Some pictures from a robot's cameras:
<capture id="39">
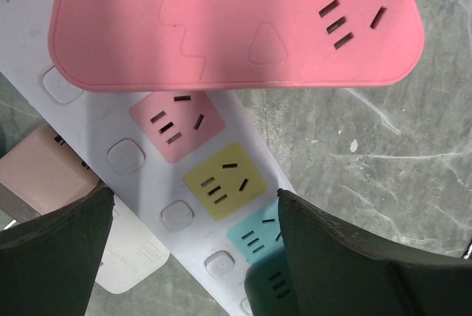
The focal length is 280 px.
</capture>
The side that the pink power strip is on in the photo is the left.
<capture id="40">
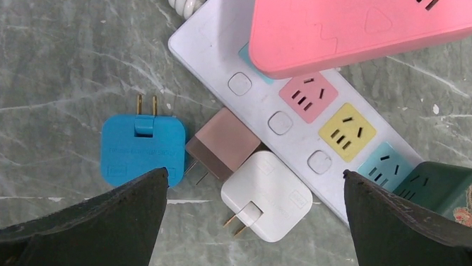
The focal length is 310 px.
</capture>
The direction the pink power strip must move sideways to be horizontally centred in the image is left.
